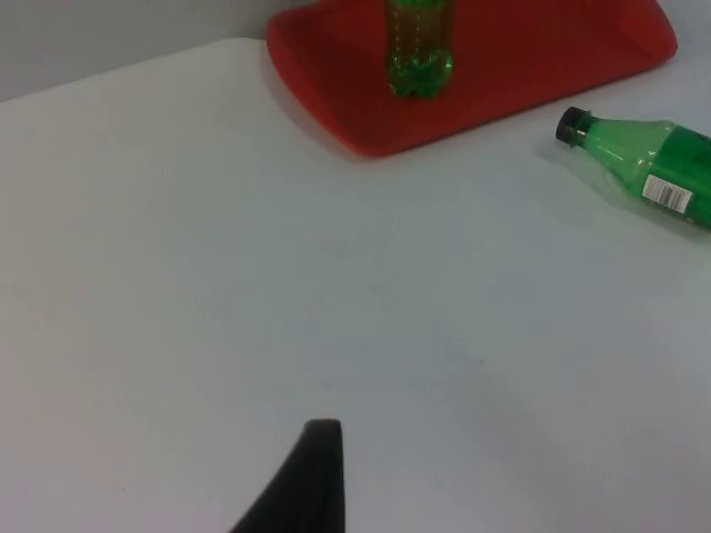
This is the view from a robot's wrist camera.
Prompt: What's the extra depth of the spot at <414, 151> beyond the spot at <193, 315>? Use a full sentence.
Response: With the spot at <193, 315> set to zero depth, the spot at <414, 151> sits at 10.7 cm.

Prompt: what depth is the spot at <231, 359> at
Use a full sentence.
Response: The camera depth at the spot at <231, 359> is 47.6 cm.

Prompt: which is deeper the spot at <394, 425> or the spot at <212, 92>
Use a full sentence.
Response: Comparing the spot at <212, 92> and the spot at <394, 425>, the more distant object is the spot at <212, 92>.

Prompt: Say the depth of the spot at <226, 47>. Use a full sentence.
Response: The distance from the camera to the spot at <226, 47> is 73.0 cm.

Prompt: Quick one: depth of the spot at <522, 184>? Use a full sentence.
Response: The spot at <522, 184> appears at a camera distance of 57.4 cm.

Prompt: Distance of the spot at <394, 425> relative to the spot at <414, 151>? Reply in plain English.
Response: Straight-line distance, the spot at <414, 151> to the spot at <394, 425>: 27.1 cm.

